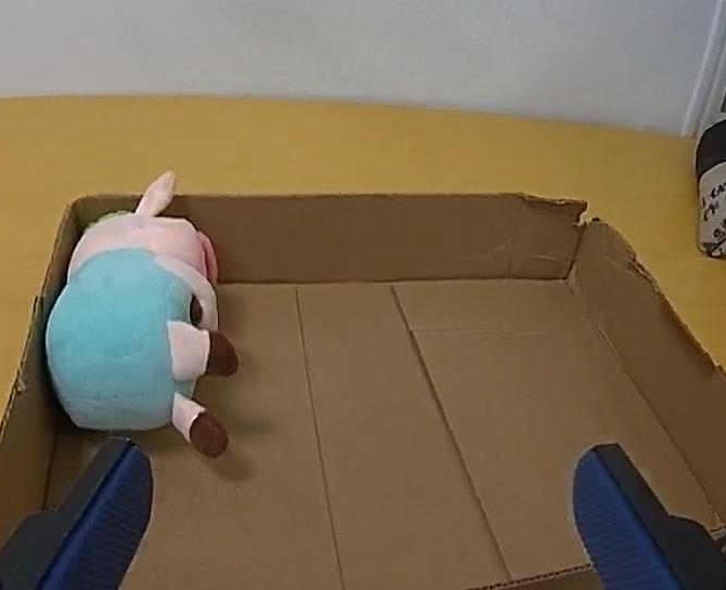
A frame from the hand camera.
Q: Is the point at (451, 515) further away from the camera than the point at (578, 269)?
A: no
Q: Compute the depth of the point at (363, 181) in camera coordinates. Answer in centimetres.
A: 73.3cm
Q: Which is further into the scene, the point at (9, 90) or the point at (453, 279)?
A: the point at (9, 90)
